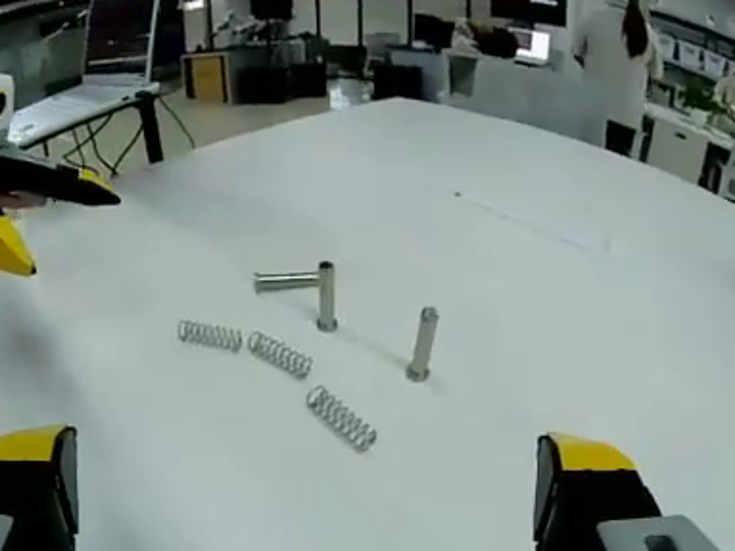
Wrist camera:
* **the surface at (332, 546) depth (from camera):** 18 cm
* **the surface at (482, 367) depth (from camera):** 29 cm
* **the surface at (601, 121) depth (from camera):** 103 cm
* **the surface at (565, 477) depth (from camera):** 8 cm
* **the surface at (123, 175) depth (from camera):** 59 cm
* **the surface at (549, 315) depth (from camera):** 35 cm
